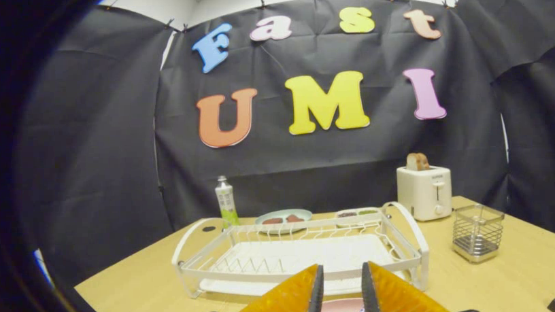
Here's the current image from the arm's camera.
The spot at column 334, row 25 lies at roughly 93.2 centimeters from the camera.
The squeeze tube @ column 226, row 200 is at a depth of 71.0 centimeters.
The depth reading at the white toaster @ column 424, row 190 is 48.6 centimeters.
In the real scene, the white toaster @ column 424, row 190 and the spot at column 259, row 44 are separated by 106.3 centimeters, point to point.
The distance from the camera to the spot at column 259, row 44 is 100.0 centimeters.
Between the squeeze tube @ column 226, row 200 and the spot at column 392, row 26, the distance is 123.9 centimeters.
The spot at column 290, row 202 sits 90.0 centimeters from the camera.
